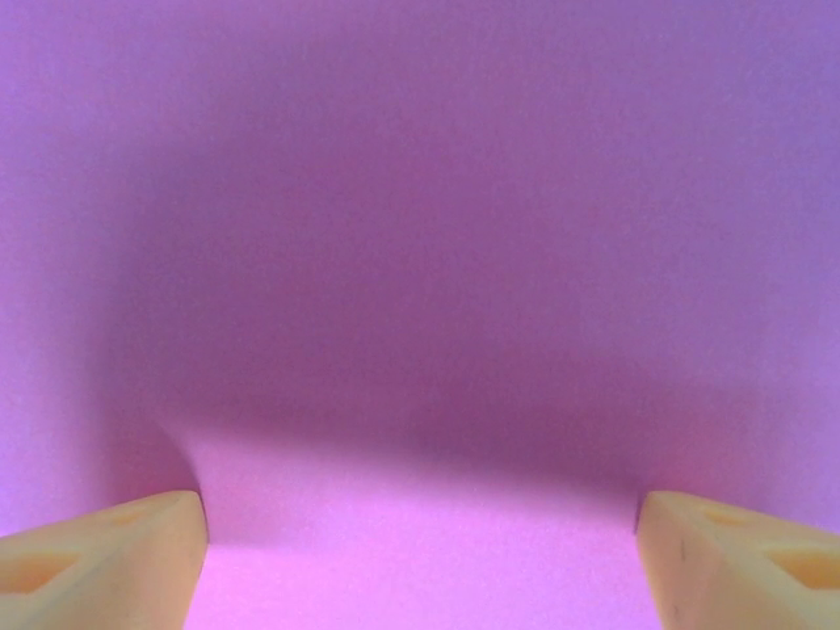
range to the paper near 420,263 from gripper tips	0.047 m
